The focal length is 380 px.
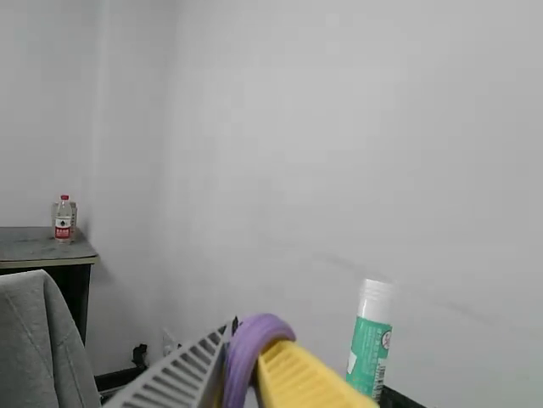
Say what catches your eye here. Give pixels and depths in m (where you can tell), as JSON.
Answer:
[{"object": "bottle", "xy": [64, 218]}, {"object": "dark desk", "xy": [42, 253]}, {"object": "grey chair", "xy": [34, 341], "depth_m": 0.595}]

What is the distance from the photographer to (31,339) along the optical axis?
59.2 centimetres

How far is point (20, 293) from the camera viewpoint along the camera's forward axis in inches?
22.77

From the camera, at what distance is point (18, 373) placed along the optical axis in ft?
1.892

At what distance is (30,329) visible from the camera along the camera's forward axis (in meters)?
0.590
